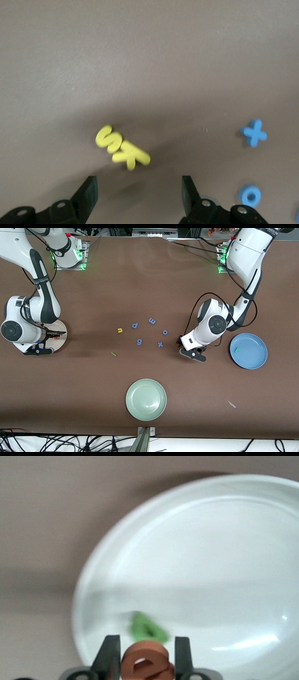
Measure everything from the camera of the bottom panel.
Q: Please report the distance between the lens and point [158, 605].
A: 22.3 cm
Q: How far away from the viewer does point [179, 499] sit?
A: 17.3 cm
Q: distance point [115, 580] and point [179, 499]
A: 6.9 cm
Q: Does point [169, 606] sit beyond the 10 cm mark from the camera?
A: Yes
